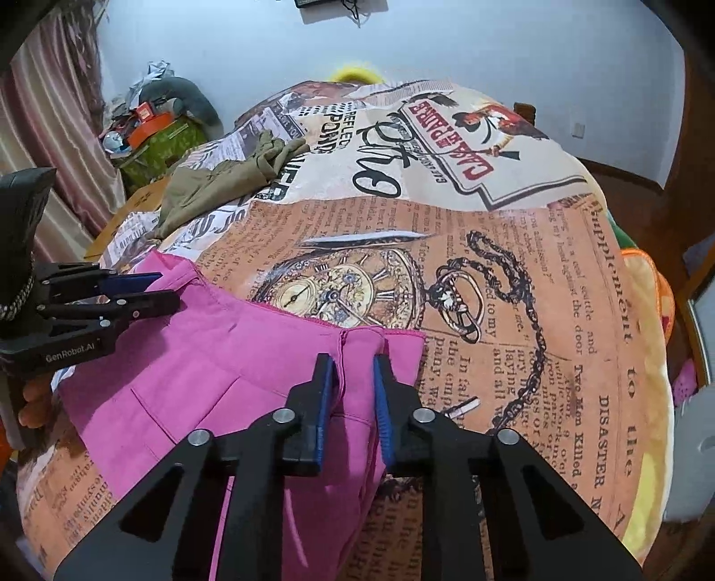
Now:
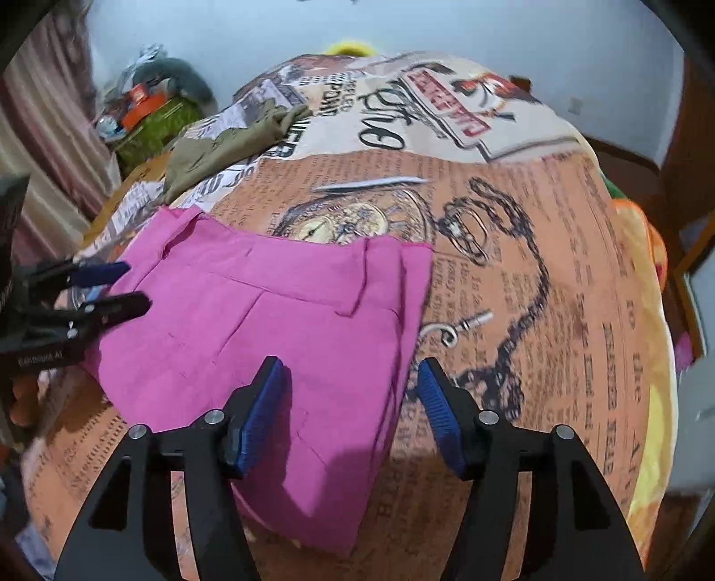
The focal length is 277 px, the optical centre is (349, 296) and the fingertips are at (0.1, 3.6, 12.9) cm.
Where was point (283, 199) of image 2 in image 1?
[269, 253]
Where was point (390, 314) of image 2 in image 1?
[363, 427]
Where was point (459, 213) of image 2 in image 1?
[453, 279]
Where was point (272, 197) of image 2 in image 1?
[259, 249]
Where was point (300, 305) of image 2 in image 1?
[272, 399]
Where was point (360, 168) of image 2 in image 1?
[352, 218]
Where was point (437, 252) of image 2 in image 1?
[424, 329]
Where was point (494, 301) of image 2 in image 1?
[481, 386]
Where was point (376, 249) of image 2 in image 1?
[353, 343]
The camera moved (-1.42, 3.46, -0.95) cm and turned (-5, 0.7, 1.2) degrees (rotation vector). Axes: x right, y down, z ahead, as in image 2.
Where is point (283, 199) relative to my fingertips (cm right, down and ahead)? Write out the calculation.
In image 1: (269, 253)
Lens distortion: too large to triangulate
Estimated depth ≈ 25.8 cm
Right of the camera ≈ -6.6 cm
Down from the camera ≈ -9.6 cm
Offset = (right, down, depth) − fingertips = (-6.6, -9.6, 25.8) − (0.1, 3.6, 12.9) = (-6.7, -13.2, 12.9) cm
Between the fingers? no
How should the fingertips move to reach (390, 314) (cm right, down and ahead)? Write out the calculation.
In image 1: (363, 427)
Lens distortion: too large to triangulate
Estimated depth ≈ 13.3 cm
Right of the camera = (x − centre x) × depth / focal length = (390 − 349) × 13.3 / 277 = 2.0 cm
Down from the camera = (y − centre y) × depth / focal length = (314 − 296) × 13.3 / 277 = 0.9 cm
Offset = (right, down, depth) − fingertips = (2.0, 0.9, 13.3) − (0.1, 3.6, 12.9) = (1.9, -2.7, 0.4) cm
Between the fingers? no
